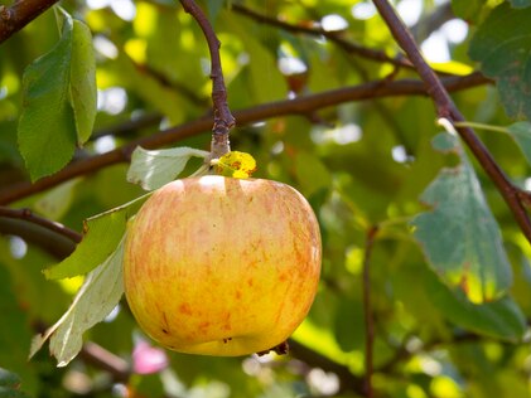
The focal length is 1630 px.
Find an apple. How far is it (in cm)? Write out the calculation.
Position in the image: (222, 263)
Edges: (124, 284), (318, 243)
Span in the image = √((318 - 124)² + (284 - 243)²) = 198 px
Physical span ≈ 7.3 cm
Distance from the camera = focal length · physical span / span in the image = 1630 · 7.3 / 198 = 60.1 cm
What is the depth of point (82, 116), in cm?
67.5
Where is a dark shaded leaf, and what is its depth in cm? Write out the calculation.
Position in the image: (462, 231)
Edges: (435, 139), (483, 302)
Span in the image = √((483 - 435)² + (302 - 139)²) = 170 px
Physical span ≈ 6.6 cm
Distance from the camera = focal length · physical span / span in the image = 1630 · 6.6 / 170 = 63.3 cm
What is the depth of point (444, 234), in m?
0.625
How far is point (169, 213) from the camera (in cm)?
59.6
